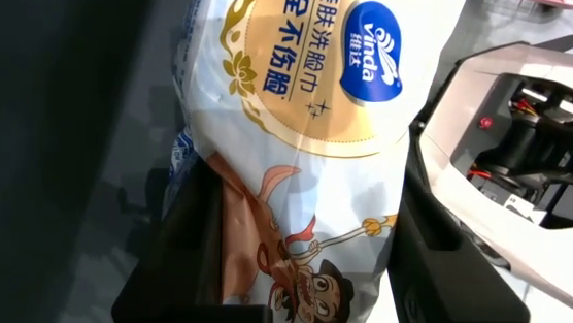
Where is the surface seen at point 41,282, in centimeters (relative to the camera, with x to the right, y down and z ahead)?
(-16.6, 8.2, 22.0)

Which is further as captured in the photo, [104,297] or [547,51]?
[547,51]

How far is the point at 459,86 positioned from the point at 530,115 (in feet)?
0.587

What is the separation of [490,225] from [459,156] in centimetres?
17.8

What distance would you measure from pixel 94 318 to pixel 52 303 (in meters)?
0.030

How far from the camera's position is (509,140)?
0.796m

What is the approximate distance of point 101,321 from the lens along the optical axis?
0.733 feet

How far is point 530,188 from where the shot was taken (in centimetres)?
81.0

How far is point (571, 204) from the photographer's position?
82.1 centimetres

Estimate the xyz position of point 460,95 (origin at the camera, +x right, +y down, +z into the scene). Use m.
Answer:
(0.403, -0.154, 0.797)

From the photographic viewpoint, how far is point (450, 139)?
0.801 m

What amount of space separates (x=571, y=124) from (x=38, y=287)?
1.026 m

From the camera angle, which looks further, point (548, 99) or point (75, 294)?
point (548, 99)

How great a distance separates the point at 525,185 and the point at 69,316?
91.7 cm

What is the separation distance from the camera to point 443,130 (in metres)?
0.803

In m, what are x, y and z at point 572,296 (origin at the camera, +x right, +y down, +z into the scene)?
(0.666, 0.315, 0.811)

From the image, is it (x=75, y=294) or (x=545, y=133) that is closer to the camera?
(x=75, y=294)

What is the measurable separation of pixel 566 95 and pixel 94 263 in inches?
39.41

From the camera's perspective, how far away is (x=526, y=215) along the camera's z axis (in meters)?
0.823

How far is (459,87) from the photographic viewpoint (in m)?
0.797

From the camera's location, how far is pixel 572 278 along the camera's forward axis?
0.802m
